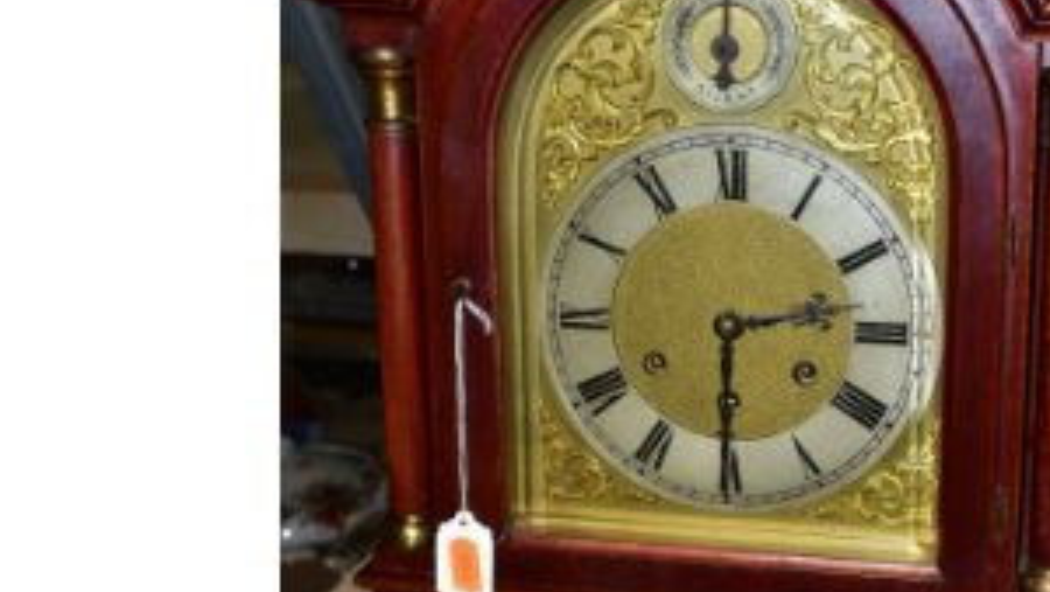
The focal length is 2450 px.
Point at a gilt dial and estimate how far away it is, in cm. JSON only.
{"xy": [740, 320], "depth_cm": 98.0}
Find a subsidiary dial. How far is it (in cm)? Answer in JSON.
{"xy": [729, 40], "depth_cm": 96.2}
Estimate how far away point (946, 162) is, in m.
0.949
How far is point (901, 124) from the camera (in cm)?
95.4
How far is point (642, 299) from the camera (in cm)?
98.9
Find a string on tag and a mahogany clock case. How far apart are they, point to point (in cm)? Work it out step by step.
String on tag: pixel (460, 387), depth: about 100.8 cm
Mahogany clock case: pixel (999, 299), depth: about 95.3 cm
Offset across the image: about 21.9 cm
Depth offset = 100.8 - 95.3 = 5.5 cm
Straight-line distance = sqrt(offset across the image^2 + depth offset^2) = sqrt(21.9^2 + 5.5^2) = 22.6 cm
